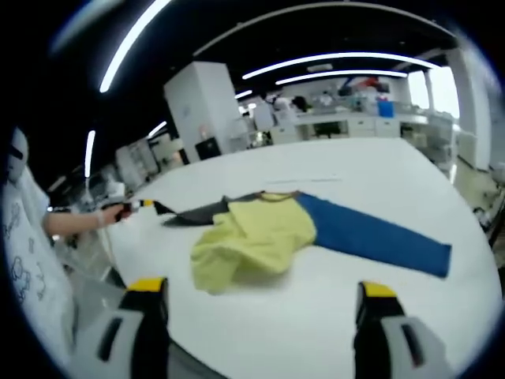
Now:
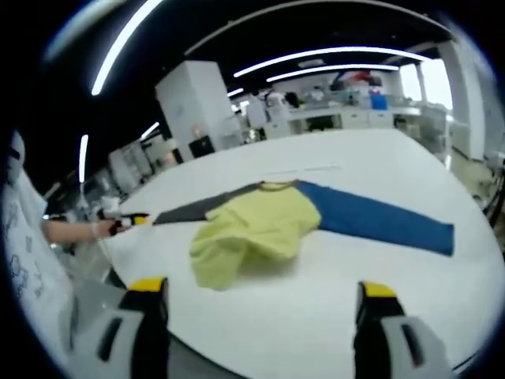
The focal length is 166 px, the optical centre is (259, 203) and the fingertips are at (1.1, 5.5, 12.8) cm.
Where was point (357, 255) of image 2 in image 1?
[349, 273]
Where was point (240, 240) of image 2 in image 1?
[233, 251]
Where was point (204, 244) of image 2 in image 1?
[203, 250]
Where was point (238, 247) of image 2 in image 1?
[231, 258]
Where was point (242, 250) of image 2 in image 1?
[235, 261]
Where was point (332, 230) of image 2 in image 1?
[327, 246]
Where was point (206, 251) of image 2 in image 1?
[204, 257]
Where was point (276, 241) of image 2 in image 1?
[268, 255]
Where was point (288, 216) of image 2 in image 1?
[285, 229]
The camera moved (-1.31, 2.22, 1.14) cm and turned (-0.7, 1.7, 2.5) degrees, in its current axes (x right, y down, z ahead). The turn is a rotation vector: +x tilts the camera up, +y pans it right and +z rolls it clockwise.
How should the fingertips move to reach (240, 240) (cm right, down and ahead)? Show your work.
In image 1: (233, 251)
Lens distortion: too large to triangulate
Estimated depth ≈ 25.6 cm
Right of the camera ≈ -3.1 cm
Down from the camera ≈ 5.9 cm
From the fingertips = (right, down, depth) - fingertips = (-3.1, 5.9, 25.6) - (1.1, 5.5, 12.8) = (-4.2, 0.4, 12.8) cm
Would the fingertips close on that exact spot? no
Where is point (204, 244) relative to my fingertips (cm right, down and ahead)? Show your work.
In image 1: (203, 250)
Lens distortion: small
With the camera's turn undone = (203, 250) rotated by (0.7, -1.7, -2.5) degrees = (200, 251)
Shift in y = 251 - 244 = 7 px, too small to triangulate
Estimated depth ≈ 30.6 cm
Right of the camera ≈ -10.8 cm
Down from the camera ≈ 8.1 cm
From the fingertips = (right, down, depth) - fingertips = (-10.8, 8.1, 30.6) - (1.1, 5.5, 12.8) = (-11.9, 2.6, 17.8) cm
Would the fingertips close on that exact spot? no
